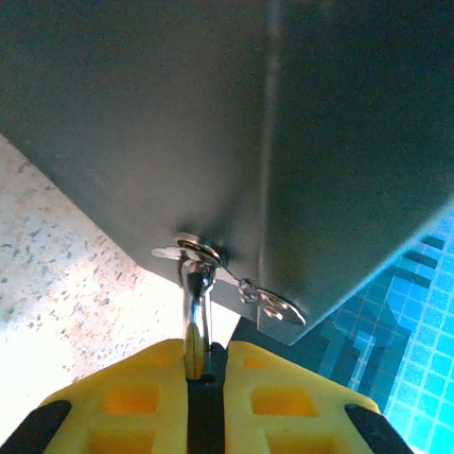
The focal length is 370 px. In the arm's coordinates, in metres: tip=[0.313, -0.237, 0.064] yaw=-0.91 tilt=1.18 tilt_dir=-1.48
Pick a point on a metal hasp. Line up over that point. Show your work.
Metal hasp: pixel (193, 250)
Going straight down, the gripper lands at: (41, 276)
Gap right in the picture ≈ 0.015 m
Gap up in the picture ≈ 0.025 m
Picture right, in the arm's axes = (cos(yaw), sin(yaw)) = (cos(-0.91), sin(-0.91)) = (0.614, -0.790)
Picture up, in the arm's axes = (-sin(yaw), cos(yaw)) = (0.790, 0.614)
Move = gap right · picture right + gap up · picture up = 0.015 · (0.614, -0.790) + 0.025 · (0.790, 0.614) = (0.029, 0.004) m
New position = tip + move = (0.313, -0.237) + (0.029, 0.004) = (0.342, -0.233) m
Length of the move = √(0.029² + 0.004²) = 0.029 m
Already lined up (within 0.02 m)? 0.029 ≥ 0.02, so no
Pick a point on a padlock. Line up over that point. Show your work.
Padlock: pixel (197, 295)
Going straight down, the gripper lands at: (41, 276)
Gap right in the picture ≈ 0.006 m
Gap up in the picture ≈ 0.023 m, after correcting for the viewing angle (in raw pixels, the point is below the landing spot)
Picture right, in the arm's axes = (cos(yaw), sin(yaw)) = (cos(-0.91), sin(-0.91)) = (0.614, -0.790)
Picture up, in the arm's axes = (-sin(yaw), cos(yaw)) = (0.790, 0.614)
Move = gap right · picture right + gap up · picture up = 0.006 · (0.614, -0.790) + 0.023 · (0.790, 0.614) = (0.022, 0.009) m
New position = tip + move = (0.313, -0.237) + (0.022, 0.009) = (0.335, -0.228) m
Length of the move = √(0.022² + 0.009²) = 0.024 m
Already lined up (within 0.02 m)? 0.024 ≥ 0.02, so no
